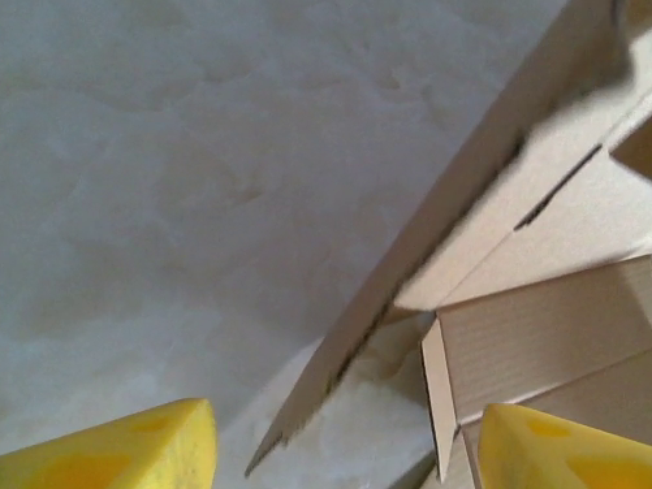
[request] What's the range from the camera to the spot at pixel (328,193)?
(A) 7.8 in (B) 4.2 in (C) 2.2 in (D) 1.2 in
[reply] (A)
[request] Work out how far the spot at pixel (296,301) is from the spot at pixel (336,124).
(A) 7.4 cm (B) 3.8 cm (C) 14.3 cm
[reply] (A)
